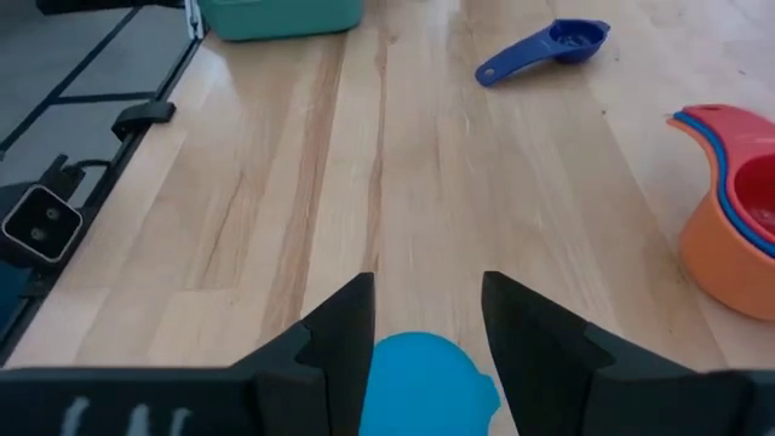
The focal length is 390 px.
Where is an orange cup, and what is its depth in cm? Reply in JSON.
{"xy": [727, 247], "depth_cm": 19.7}
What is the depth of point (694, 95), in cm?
31.8
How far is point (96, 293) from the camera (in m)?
0.260
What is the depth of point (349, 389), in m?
0.072
